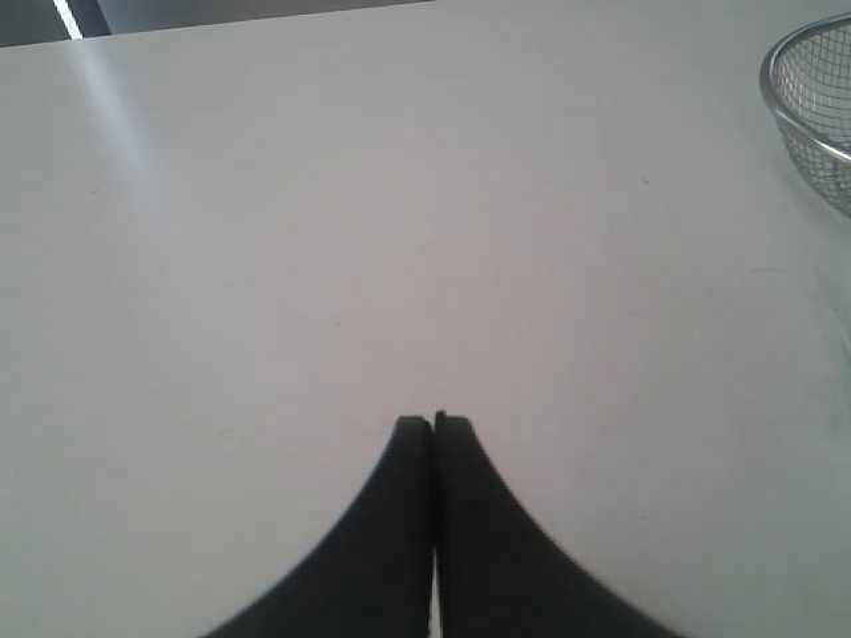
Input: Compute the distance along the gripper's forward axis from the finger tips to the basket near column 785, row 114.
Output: 9.1 inches
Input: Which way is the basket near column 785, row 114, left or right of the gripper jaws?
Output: Right
